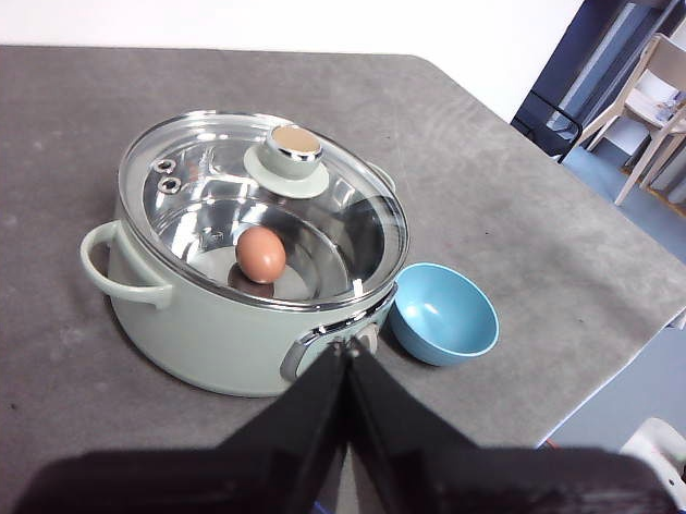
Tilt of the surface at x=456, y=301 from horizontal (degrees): 55 deg
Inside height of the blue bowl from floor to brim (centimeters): 4.7 cm
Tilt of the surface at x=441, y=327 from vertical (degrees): 62 deg
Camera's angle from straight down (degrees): 49 deg
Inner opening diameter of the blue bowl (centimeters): 10.9 cm
